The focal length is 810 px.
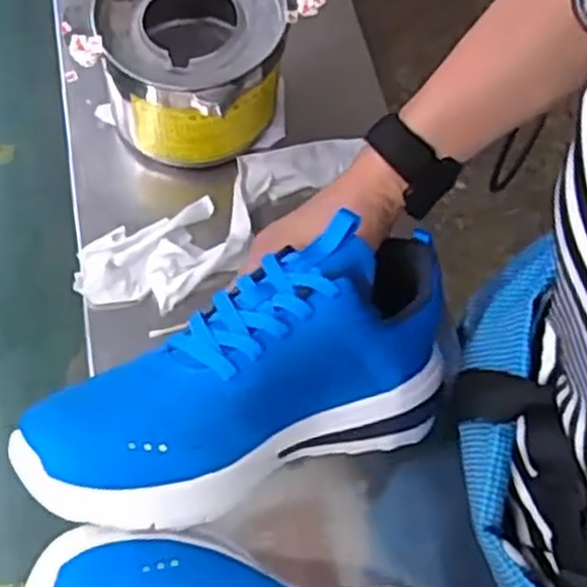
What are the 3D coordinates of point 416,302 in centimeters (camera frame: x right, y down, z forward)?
(6.5, 0.3, 46.6)

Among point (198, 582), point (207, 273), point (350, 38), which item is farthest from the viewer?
point (350, 38)

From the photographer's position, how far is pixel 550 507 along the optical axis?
17.32 inches

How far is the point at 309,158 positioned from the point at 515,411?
273 mm

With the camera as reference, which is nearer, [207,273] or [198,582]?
[198,582]

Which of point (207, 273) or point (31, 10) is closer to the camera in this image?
point (207, 273)

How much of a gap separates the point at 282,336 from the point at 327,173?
256 mm

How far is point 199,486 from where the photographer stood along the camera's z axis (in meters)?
0.391

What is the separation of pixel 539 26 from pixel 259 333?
8.30 inches

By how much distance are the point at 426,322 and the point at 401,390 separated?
4.1 centimetres

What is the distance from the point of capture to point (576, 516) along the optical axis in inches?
16.59

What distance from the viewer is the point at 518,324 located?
46.6cm

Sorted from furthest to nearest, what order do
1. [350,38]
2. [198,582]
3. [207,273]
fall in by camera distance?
[350,38]
[207,273]
[198,582]

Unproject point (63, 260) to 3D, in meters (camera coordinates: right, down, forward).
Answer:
(-0.190, -0.028, 0.643)

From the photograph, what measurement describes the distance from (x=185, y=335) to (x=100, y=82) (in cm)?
31.4

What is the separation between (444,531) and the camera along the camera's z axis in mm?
558

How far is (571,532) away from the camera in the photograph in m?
0.427

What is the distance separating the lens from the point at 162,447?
0.372m

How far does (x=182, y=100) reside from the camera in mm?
543

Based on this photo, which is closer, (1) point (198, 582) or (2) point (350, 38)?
(1) point (198, 582)

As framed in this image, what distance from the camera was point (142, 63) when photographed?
549 mm

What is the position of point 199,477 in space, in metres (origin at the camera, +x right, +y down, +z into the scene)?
(-0.046, 0.086, 0.391)

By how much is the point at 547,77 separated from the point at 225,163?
28.2cm
